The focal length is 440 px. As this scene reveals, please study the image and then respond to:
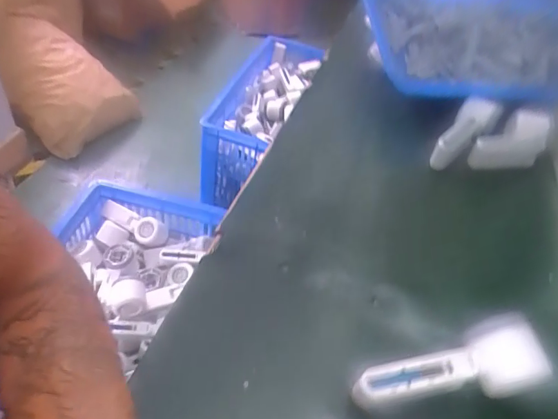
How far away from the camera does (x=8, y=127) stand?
1.30 meters

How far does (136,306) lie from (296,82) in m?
0.79

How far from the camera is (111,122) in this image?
134.0cm

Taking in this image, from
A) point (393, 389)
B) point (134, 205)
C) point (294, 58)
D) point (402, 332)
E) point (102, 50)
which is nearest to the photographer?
point (393, 389)

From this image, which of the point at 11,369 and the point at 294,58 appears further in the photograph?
the point at 294,58

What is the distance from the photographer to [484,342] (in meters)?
0.37

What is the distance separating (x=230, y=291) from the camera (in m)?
0.46

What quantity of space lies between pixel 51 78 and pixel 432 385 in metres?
1.34

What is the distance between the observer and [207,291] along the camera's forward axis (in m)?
0.46

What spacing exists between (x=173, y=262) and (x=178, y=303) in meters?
0.42

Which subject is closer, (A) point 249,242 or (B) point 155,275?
(A) point 249,242

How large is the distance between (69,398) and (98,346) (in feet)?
0.13

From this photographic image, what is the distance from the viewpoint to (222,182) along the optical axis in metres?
1.23

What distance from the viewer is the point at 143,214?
0.91 metres

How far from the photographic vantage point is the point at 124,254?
32.48 inches

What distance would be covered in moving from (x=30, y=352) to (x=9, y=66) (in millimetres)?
1263

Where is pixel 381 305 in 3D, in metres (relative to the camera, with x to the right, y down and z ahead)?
(0.107, 0.101, 0.463)

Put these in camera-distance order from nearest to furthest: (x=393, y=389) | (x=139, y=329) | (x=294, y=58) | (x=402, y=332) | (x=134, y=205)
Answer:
1. (x=393, y=389)
2. (x=402, y=332)
3. (x=139, y=329)
4. (x=134, y=205)
5. (x=294, y=58)

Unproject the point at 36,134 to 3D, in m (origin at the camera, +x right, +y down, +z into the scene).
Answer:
(-0.739, -0.229, 1.341)

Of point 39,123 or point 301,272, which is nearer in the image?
point 301,272

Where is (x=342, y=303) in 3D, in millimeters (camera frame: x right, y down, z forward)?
(66, 97, 456)

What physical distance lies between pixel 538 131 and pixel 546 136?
0.01m

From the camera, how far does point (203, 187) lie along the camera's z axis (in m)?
1.30
